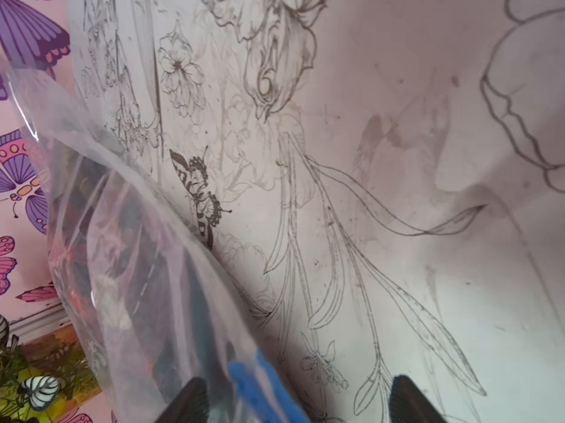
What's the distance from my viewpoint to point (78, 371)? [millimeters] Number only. 596
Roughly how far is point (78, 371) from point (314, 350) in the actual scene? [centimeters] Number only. 61.9
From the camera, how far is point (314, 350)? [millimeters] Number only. 188
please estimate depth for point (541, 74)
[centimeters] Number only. 7.9
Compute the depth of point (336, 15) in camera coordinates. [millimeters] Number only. 121
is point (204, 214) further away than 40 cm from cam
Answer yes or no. no
